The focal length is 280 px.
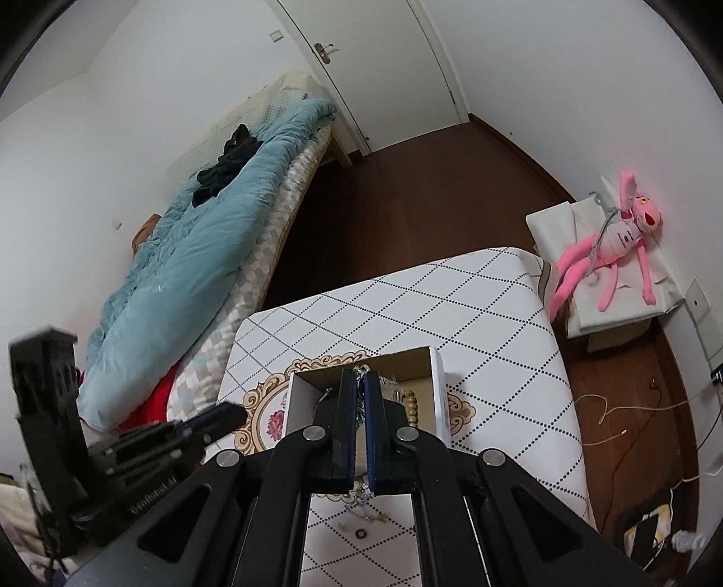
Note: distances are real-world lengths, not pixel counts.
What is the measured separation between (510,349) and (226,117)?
7.540 feet

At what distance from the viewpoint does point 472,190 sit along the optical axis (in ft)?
3.943

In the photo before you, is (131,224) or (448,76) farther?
(131,224)

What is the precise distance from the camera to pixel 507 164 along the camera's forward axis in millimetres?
1217

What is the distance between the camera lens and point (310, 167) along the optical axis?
1.218 metres

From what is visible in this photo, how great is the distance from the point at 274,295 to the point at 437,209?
0.908m

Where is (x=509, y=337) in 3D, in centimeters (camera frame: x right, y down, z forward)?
(18.5, 3.8, 30.9)

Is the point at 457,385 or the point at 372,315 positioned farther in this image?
the point at 372,315

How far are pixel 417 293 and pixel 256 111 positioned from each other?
6.460 feet

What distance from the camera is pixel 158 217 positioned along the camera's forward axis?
1707 millimetres

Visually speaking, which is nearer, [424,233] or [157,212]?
[424,233]

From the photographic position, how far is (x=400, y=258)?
1.146 metres

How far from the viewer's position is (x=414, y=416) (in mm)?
298

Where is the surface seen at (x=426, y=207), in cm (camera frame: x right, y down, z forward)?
(32.5, -47.9, 126.8)

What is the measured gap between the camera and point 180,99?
4.626 feet

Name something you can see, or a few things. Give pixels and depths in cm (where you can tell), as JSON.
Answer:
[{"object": "small black ring", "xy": [360, 534]}, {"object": "beads", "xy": [410, 407]}, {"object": "box", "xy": [436, 398], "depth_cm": 23.9}, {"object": "silver chain", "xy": [360, 400]}]

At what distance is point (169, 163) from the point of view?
183.8 cm

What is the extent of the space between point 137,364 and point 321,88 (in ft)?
6.527
